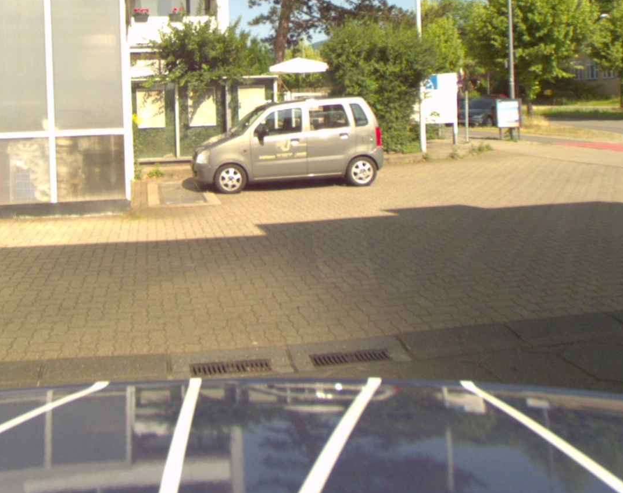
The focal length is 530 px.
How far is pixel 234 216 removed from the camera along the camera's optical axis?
7.96 metres

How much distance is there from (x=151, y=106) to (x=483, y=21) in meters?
18.6

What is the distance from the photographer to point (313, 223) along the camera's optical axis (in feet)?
24.5

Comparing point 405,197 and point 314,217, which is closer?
point 314,217

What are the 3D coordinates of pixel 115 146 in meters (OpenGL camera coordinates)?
(-2.71, 1.31, -6.92)

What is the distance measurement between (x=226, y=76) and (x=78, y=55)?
539cm

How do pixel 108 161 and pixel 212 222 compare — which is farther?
pixel 212 222

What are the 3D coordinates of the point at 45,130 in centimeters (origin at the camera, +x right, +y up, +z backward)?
(-358, 146, -651)

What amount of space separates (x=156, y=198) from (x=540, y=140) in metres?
14.9

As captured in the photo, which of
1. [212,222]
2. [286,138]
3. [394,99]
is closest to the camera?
[212,222]

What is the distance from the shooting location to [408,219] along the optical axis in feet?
25.3

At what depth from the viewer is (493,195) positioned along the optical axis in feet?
31.0

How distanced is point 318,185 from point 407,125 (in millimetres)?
3716

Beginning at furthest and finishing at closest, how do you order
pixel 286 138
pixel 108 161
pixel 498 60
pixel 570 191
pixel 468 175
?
1. pixel 498 60
2. pixel 468 175
3. pixel 286 138
4. pixel 570 191
5. pixel 108 161

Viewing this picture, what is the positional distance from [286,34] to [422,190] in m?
13.2

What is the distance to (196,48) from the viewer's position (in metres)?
10.5

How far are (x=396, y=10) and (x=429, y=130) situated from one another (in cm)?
736

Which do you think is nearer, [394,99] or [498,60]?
[394,99]

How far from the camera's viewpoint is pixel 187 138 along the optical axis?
11452 millimetres

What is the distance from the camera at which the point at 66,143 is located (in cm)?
667

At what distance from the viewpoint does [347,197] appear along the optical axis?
956 centimetres

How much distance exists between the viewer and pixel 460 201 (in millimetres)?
8945

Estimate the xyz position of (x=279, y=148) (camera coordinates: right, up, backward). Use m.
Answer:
(-0.57, 1.67, -9.25)
